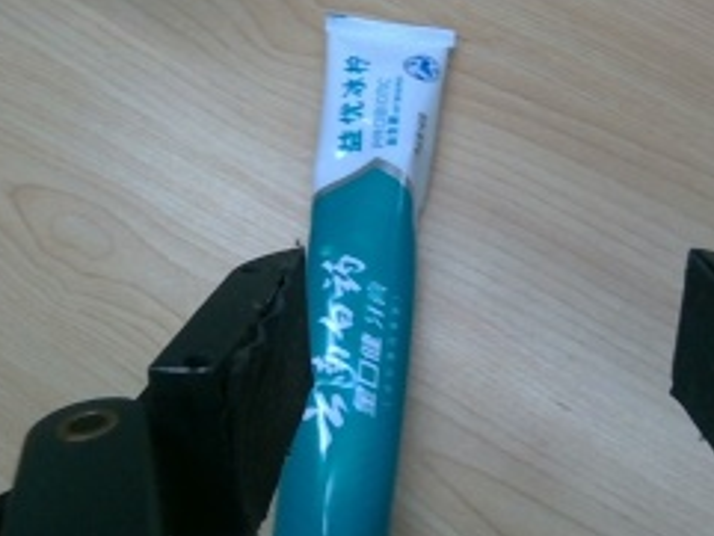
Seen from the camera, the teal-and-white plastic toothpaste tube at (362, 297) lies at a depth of 7 inches.
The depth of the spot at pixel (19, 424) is 8 inches.
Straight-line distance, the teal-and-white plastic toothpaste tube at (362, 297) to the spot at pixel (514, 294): 2 inches.
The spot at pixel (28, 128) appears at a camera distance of 10 inches.
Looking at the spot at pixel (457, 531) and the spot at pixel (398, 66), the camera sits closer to the spot at pixel (457, 531).
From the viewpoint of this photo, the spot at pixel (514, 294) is 8 inches away.
